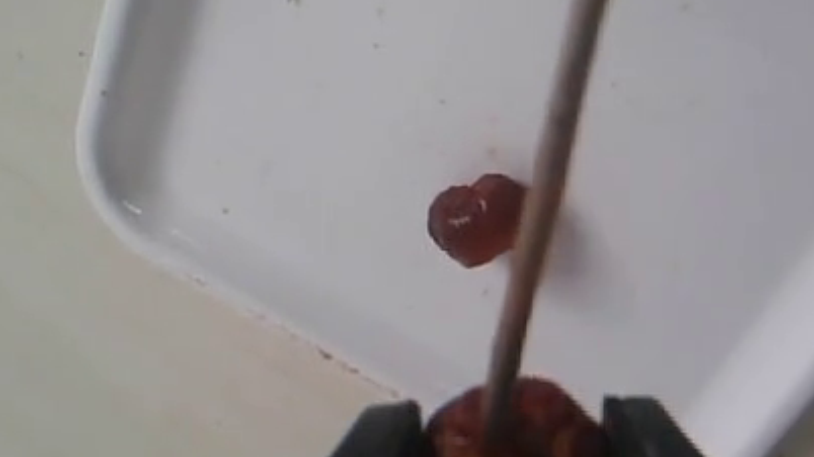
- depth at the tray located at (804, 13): 20.4 cm
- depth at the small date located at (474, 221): 22.6 cm
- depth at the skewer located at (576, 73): 22.0 cm
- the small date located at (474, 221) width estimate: 2.1 cm
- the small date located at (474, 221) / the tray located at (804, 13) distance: 8.3 cm
